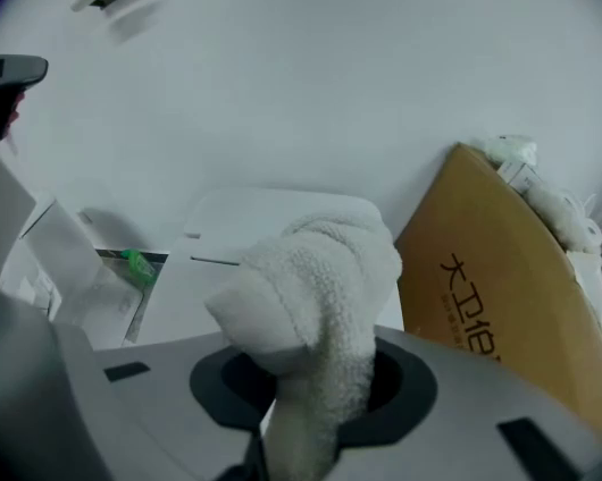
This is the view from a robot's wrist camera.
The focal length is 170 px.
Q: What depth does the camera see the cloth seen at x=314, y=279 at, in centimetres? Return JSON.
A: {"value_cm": 7.0}
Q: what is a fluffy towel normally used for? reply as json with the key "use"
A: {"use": "drying or wiping things"}
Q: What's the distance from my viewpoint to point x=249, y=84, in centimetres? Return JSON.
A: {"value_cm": 27.1}
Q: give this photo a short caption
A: gripper holding a white cloth
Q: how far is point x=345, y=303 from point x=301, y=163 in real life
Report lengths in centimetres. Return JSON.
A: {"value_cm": 41.1}
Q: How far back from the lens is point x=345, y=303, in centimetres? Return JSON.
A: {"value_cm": 6.7}
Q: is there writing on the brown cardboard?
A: yes, there is
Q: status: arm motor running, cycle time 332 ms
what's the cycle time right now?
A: the cycle time is 332 ms.
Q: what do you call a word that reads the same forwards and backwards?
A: a palindrome
